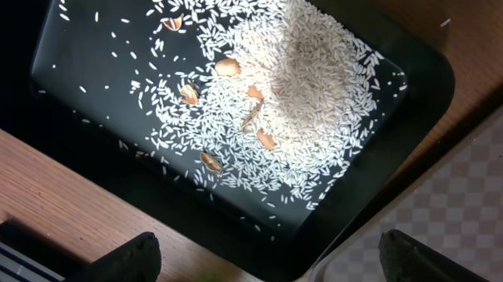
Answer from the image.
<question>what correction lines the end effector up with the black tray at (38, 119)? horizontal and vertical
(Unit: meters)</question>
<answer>0.171 to the left; 0.005 up</answer>
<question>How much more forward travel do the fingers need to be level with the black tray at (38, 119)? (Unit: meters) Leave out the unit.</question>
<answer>0.119</answer>
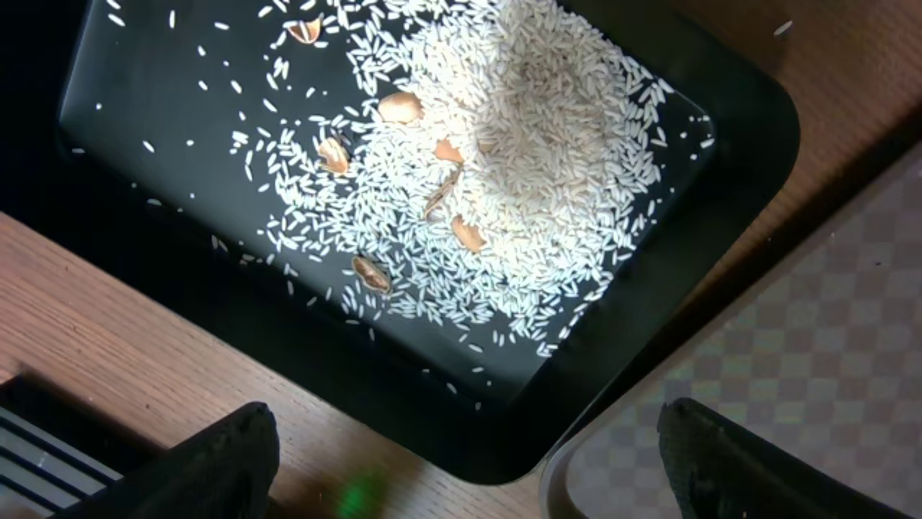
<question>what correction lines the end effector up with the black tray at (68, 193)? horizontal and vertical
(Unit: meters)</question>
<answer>0.172 to the left; 0.009 up</answer>
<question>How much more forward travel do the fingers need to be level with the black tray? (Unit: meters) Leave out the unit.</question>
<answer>0.122</answer>
